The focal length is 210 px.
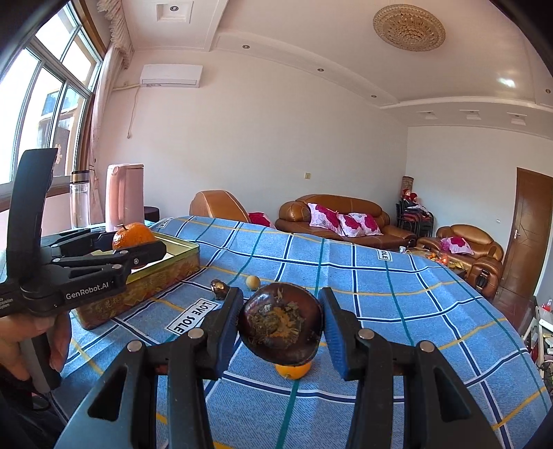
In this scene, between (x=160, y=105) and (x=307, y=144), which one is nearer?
(x=160, y=105)

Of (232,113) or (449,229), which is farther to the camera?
(449,229)

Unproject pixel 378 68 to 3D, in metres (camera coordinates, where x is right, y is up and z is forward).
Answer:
(1.444, 2.460, 2.083)

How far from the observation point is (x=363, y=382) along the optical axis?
0.052 meters

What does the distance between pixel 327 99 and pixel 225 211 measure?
271.8 centimetres

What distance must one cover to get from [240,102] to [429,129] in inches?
151.28

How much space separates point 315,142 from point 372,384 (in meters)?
3.321

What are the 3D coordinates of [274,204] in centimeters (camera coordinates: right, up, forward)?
(-6.8, 46.3, 295.9)

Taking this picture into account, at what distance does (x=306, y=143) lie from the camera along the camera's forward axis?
9.543 ft

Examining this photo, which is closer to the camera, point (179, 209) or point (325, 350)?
point (325, 350)

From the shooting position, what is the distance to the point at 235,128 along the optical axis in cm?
245.5

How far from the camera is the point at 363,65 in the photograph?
2.123 metres

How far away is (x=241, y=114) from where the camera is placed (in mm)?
2429

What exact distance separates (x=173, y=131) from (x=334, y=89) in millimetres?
2599

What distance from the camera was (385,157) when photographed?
3.615 meters

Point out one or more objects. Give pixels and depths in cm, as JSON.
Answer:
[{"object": "dark fruit", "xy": [280, 323], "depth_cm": 9.0}]

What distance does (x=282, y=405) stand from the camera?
151 millimetres

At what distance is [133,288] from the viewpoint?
0.256m
